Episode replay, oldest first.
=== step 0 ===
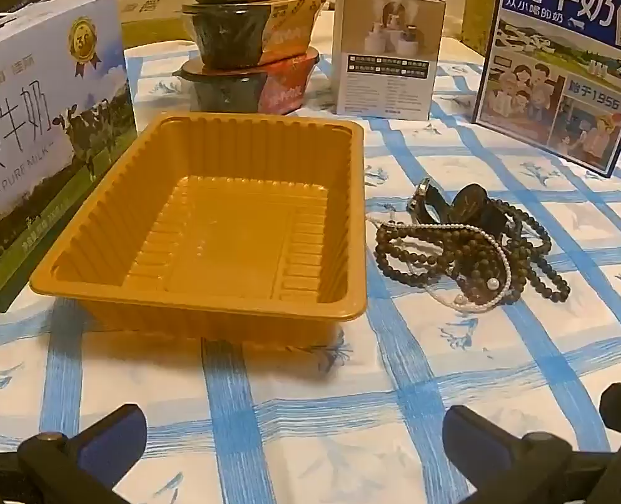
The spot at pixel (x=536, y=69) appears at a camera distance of 22 inches.
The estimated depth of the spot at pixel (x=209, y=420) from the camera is 10 inches.
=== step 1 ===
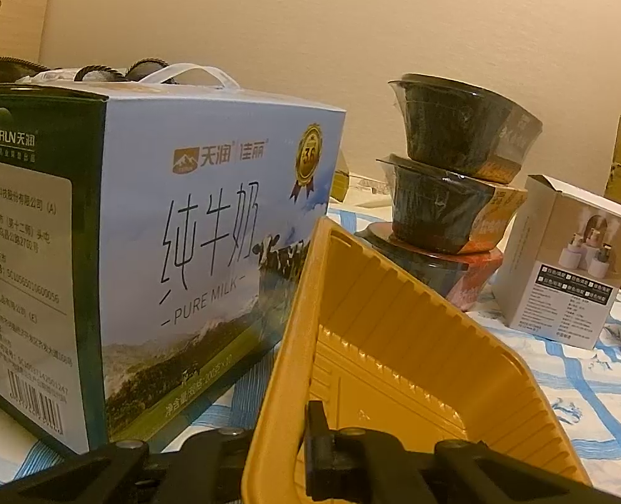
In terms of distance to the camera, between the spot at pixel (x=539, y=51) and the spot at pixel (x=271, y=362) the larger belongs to the spot at pixel (x=539, y=51).
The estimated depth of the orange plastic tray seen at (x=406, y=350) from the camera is 13 inches.
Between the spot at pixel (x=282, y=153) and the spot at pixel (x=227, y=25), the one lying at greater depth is the spot at pixel (x=227, y=25).
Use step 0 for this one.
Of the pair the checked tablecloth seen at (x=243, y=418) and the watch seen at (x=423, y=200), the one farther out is the watch.
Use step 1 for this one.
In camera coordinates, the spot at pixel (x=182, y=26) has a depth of 44 inches.
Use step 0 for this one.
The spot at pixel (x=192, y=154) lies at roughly 18 inches from the camera.
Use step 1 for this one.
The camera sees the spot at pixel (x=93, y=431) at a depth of 8 inches.
